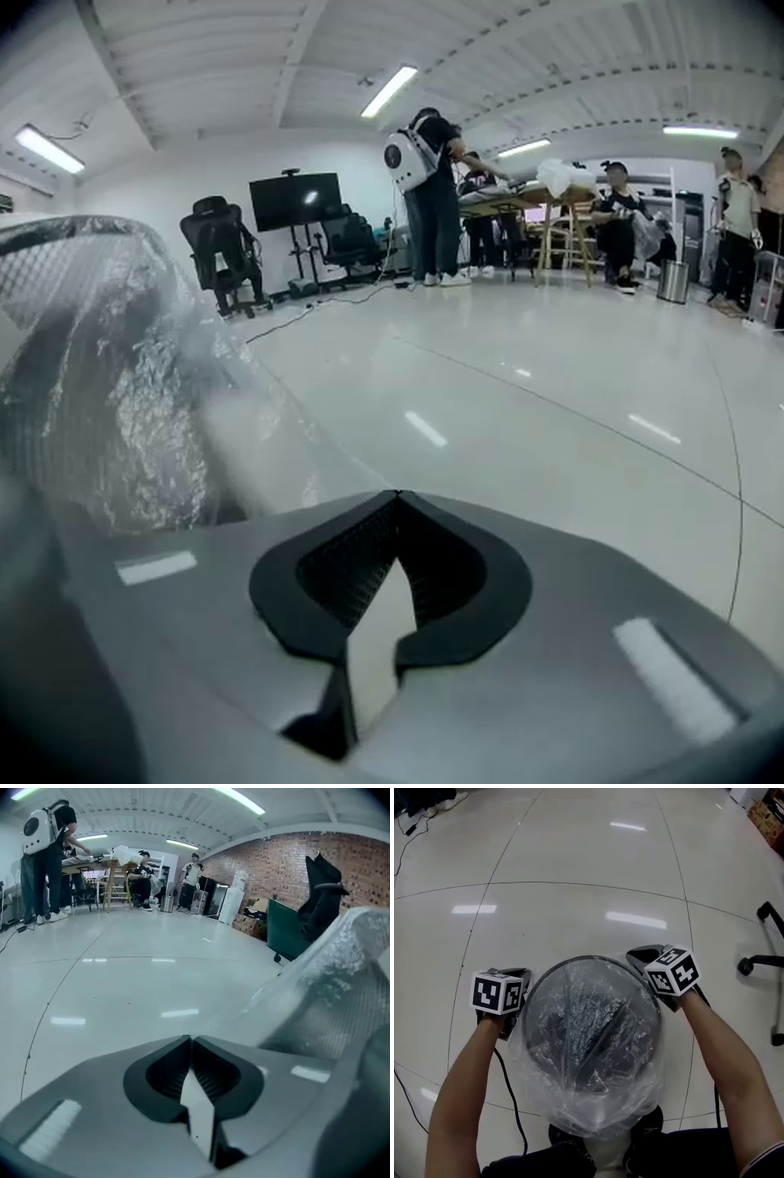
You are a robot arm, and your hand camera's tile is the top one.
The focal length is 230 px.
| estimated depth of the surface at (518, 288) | 140.7cm |
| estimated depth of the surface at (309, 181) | 240.4cm |
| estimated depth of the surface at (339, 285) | 333.4cm |
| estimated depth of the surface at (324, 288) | 316.4cm |
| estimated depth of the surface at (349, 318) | 107.2cm |
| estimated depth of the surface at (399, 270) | 397.6cm |
